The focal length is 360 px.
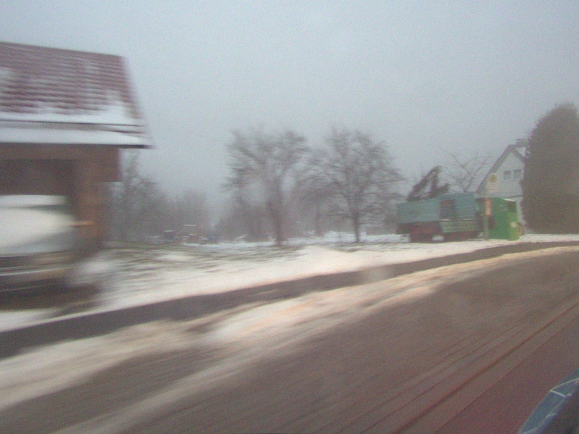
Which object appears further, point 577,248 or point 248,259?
point 577,248

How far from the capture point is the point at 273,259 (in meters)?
9.22

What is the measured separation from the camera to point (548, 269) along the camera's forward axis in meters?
9.66

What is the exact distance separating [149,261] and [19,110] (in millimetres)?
4999

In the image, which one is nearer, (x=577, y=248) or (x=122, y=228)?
(x=577, y=248)

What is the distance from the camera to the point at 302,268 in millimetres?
8265

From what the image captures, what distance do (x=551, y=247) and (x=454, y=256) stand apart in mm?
6954

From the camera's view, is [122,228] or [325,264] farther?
[122,228]

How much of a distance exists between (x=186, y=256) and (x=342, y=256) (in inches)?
160

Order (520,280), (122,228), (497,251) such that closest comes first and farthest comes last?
(520,280), (497,251), (122,228)

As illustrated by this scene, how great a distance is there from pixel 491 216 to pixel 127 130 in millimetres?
15605

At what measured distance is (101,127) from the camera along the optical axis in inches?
339

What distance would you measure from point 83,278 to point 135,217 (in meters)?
33.5

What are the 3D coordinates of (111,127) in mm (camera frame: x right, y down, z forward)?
(-4449, -2164, 8748)

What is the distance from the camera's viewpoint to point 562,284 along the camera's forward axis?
7862 millimetres

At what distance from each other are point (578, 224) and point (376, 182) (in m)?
17.5

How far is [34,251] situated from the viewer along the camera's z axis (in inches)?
191

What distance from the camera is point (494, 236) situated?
18.2 m

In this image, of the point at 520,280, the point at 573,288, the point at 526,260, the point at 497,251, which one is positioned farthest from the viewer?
the point at 497,251

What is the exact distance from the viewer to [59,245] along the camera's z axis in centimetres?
517

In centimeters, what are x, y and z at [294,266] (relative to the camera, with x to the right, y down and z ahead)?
(9, 110, 828)

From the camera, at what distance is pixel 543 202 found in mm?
27209

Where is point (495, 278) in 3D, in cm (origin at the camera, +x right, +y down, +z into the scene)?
(473, 137, 854)
